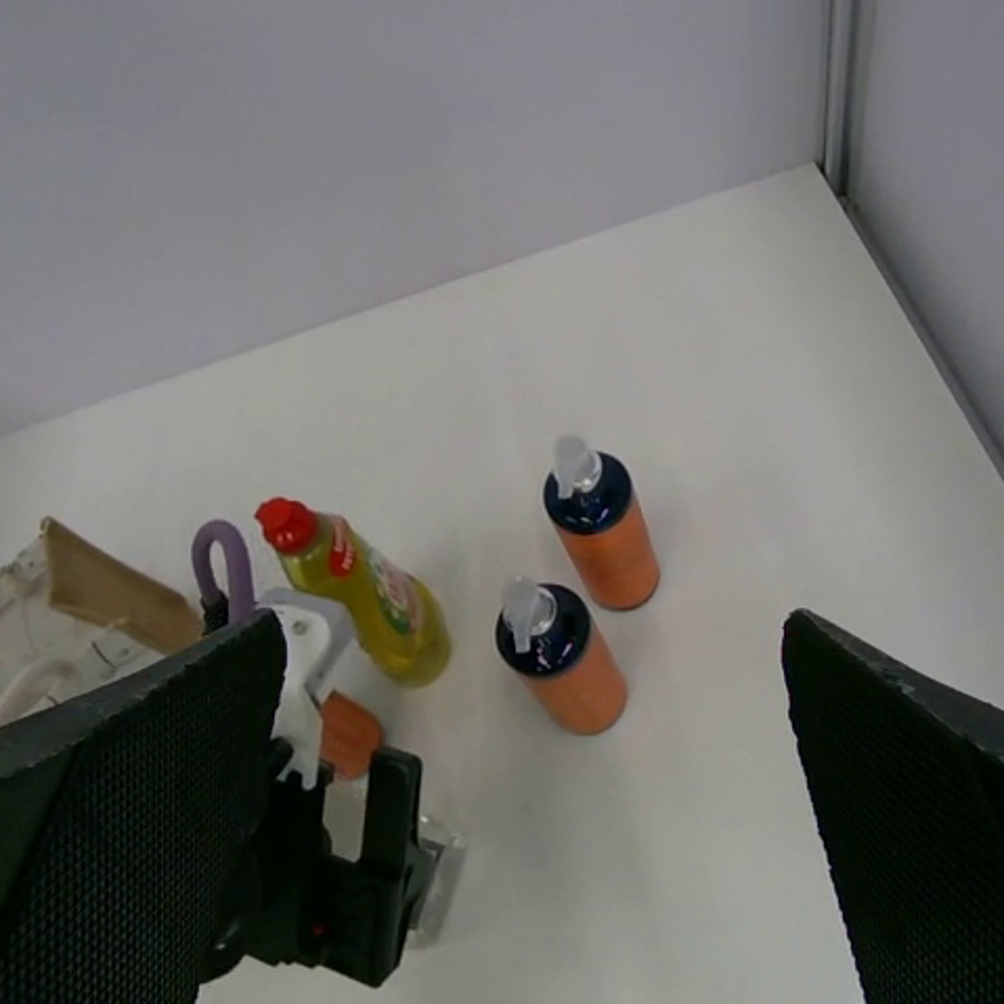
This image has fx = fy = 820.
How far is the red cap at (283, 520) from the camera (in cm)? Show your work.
Actual span ≈ 3.3 cm
Opposite edges: (265, 502), (306, 543)
Span in the image = √((306 - 265)² + (543 - 502)²) = 58 px
Depth = focal length × actual span / span in the image = 820 × 3.3 / 58 = 46.7 cm
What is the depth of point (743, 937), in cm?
48.2
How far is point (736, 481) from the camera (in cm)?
62.9
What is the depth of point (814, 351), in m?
0.668
